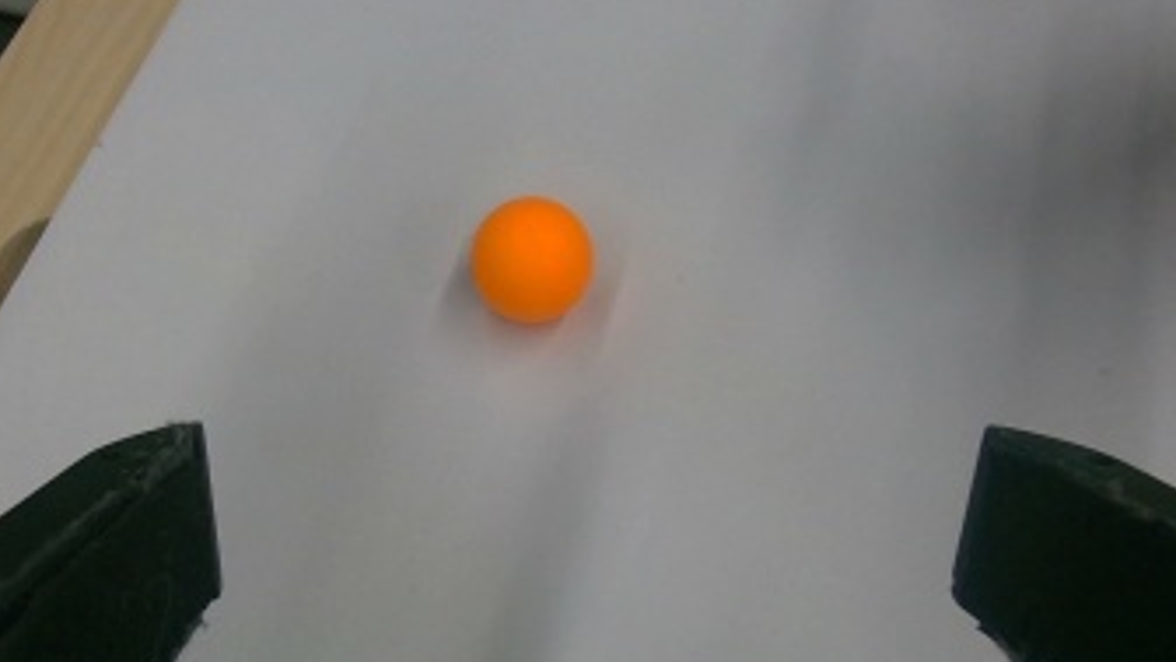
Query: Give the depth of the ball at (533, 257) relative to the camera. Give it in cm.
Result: About 23.5 centimeters.
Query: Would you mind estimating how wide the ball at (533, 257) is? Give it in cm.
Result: About 4.0 centimeters.
